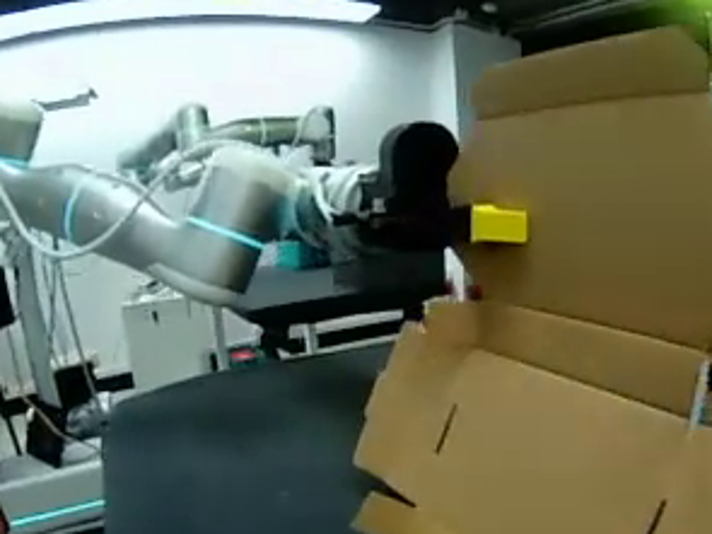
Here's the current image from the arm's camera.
<question>Estimate the depth separation of the spot at pixel x=348, y=30 relative to the spot at pixel x=90, y=385.</question>
<answer>Roughly 178 centimetres</answer>
<question>am i right that the spot at pixel x=488, y=25 is further from camera than the spot at pixel x=537, y=375
(yes/no)</question>
<answer>Yes</answer>
<question>Range to the spot at pixel x=505, y=54?</question>
<answer>Roughly 379 centimetres</answer>
<question>Could you estimate how far the spot at pixel x=119, y=438 is from the camera?</question>
<answer>Roughly 61 centimetres</answer>
<question>What's the distance from my viewpoint to the spot at pixel x=107, y=511?</question>
<answer>Roughly 44 centimetres</answer>
<question>Could you work out the distance between the spot at pixel x=348, y=30 and the spot at pixel x=107, y=511?</question>
<answer>Roughly 370 centimetres</answer>
<question>Estimate the true distance between the spot at pixel x=505, y=54 and the spot at pixel x=90, y=385.</question>
<answer>Roughly 373 centimetres</answer>
